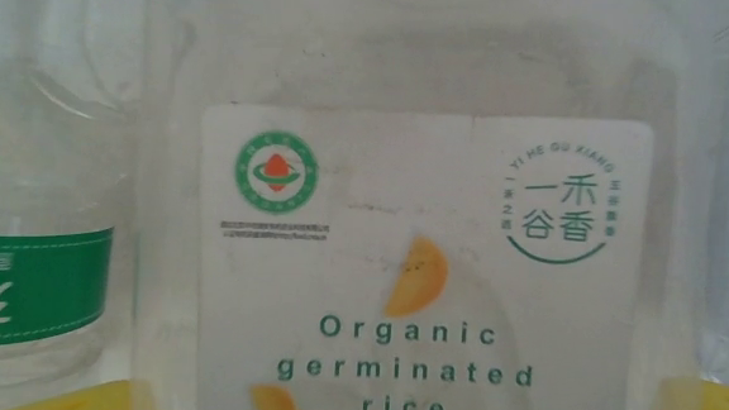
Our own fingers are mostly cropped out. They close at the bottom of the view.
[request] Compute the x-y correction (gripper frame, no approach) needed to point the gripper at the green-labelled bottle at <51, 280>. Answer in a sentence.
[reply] 6 centimetres left and 2 centimetres up should do it.
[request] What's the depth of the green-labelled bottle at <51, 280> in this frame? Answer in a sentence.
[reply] The green-labelled bottle at <51, 280> sits about 9 centimetres away.
